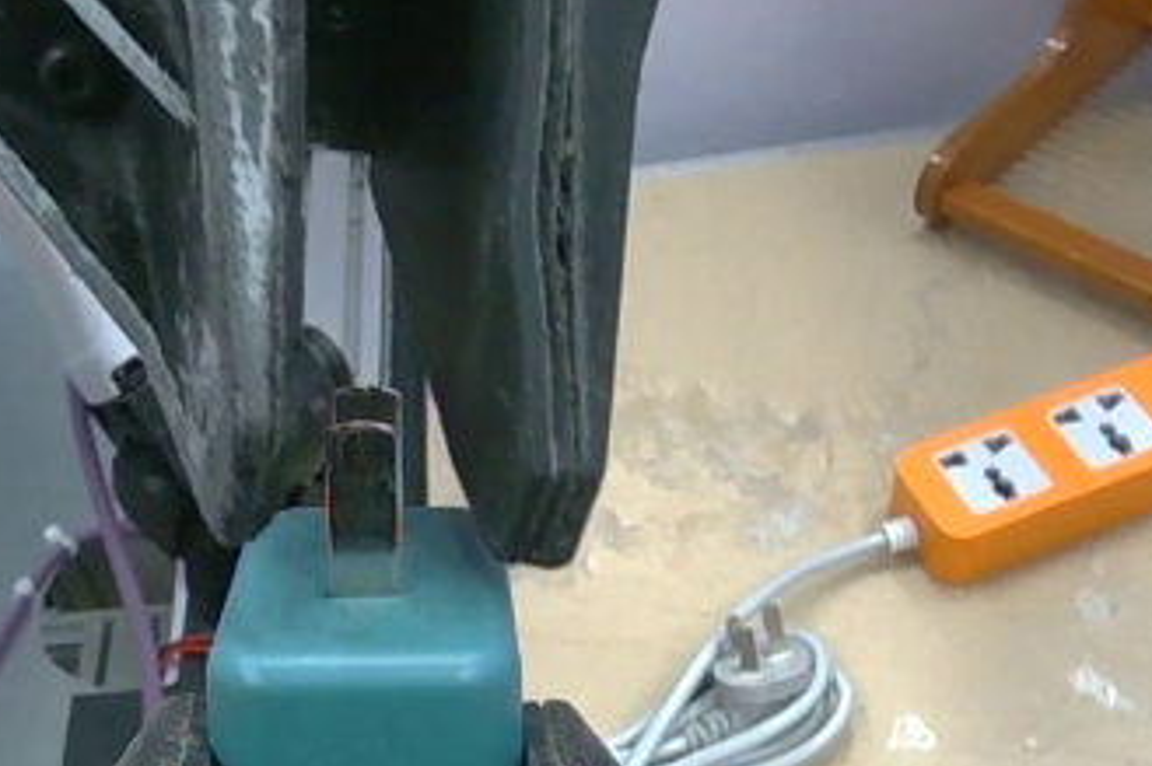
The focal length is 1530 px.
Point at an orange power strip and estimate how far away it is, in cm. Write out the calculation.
Pixel: (1059, 470)
Endpoints: (1079, 385), (1130, 519)
Span in the image = sqrt((1130 - 1079)^2 + (519 - 385)^2) = 143 px
True span: about 5.6 cm
Distance from the camera = focal length * true span / span in the image = 1530 * 5.6 / 143 = 59.9 cm
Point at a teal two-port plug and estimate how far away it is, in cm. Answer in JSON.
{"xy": [369, 736], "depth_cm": 12.6}
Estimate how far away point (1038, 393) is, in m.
0.641
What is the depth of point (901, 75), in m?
0.777
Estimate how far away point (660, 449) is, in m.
0.664
